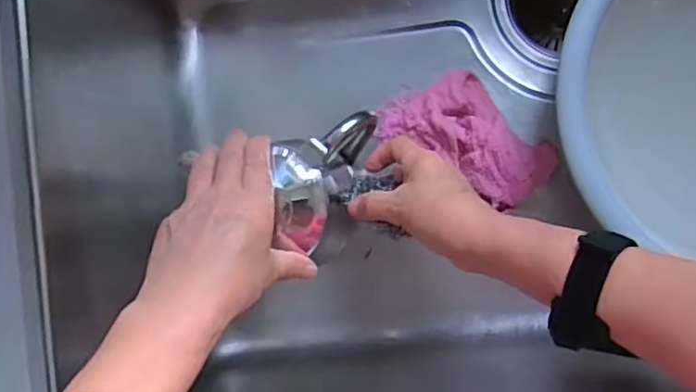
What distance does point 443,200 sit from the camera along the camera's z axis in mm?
402

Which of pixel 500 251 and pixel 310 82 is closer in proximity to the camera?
pixel 500 251

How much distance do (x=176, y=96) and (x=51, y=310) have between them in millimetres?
232

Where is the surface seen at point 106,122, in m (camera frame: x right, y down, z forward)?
(-0.180, -0.056, 0.509)

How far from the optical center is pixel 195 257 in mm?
385

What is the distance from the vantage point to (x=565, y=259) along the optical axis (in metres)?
0.345

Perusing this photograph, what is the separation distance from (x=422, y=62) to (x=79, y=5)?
0.911 ft

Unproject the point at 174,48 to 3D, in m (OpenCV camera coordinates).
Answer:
(-0.153, -0.135, 0.598)

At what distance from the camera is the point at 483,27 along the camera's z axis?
56.6cm

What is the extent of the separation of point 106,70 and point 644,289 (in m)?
0.415

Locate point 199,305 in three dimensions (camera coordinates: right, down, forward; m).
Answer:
(-0.079, 0.060, 0.365)

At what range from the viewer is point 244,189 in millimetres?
425

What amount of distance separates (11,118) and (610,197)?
398 millimetres

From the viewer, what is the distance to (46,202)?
17.47 inches

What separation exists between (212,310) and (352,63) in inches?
11.98

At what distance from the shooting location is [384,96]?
58.5 cm

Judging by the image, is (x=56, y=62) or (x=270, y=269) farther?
(x=56, y=62)

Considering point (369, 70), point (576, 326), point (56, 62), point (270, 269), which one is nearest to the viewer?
point (576, 326)

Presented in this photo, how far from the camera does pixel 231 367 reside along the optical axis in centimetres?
59.0

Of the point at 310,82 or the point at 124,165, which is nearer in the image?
the point at 124,165

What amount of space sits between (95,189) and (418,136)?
0.256 meters

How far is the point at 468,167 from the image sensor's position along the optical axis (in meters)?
0.532

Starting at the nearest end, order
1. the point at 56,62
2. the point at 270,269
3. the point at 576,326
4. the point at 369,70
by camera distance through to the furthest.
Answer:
1. the point at 576,326
2. the point at 270,269
3. the point at 56,62
4. the point at 369,70
